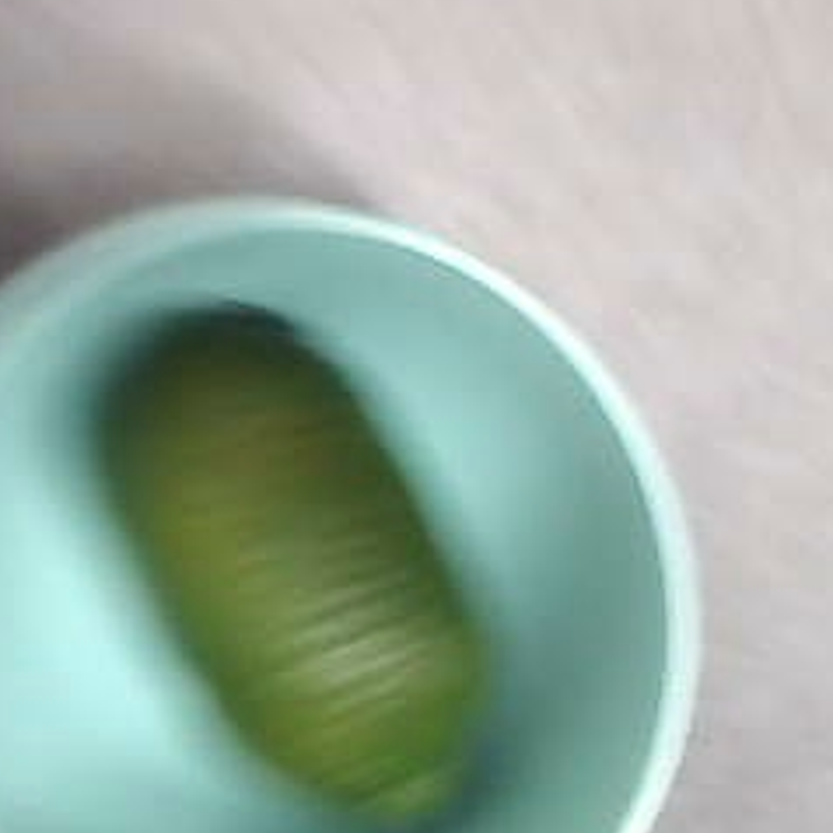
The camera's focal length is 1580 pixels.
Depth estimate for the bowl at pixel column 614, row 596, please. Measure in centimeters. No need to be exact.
26 cm
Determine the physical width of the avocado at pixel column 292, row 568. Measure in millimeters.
42 mm
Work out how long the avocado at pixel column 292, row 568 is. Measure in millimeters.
86 mm
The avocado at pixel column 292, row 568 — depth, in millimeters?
239 mm
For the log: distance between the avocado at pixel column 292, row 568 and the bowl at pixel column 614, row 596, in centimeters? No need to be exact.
5 cm
